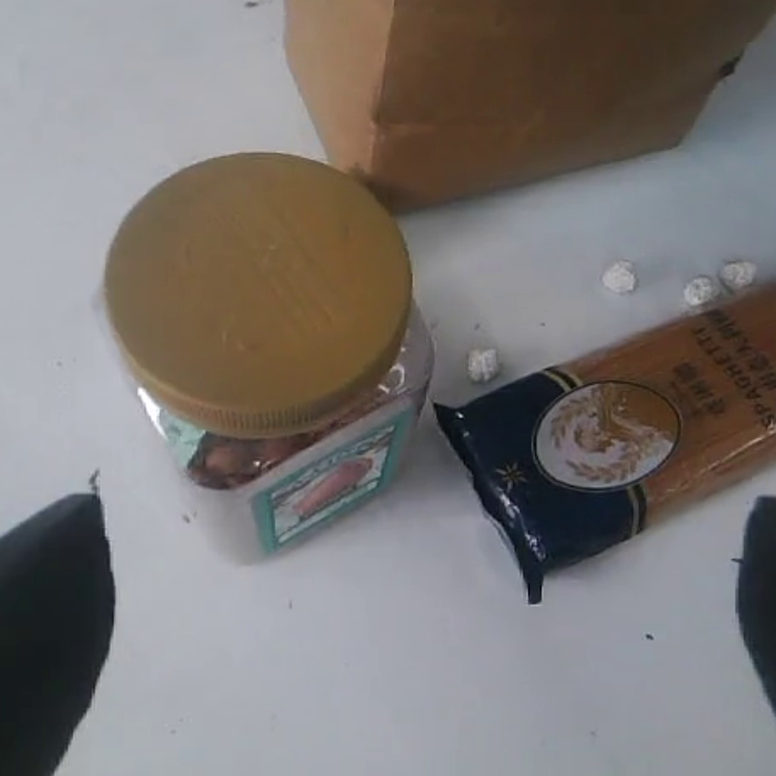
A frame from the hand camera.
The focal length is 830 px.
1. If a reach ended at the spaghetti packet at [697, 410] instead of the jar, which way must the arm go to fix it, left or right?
left
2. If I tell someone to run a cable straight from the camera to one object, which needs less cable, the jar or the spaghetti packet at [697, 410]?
the jar
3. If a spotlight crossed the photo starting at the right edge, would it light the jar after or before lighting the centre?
after
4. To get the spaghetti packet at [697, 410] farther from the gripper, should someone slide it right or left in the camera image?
right
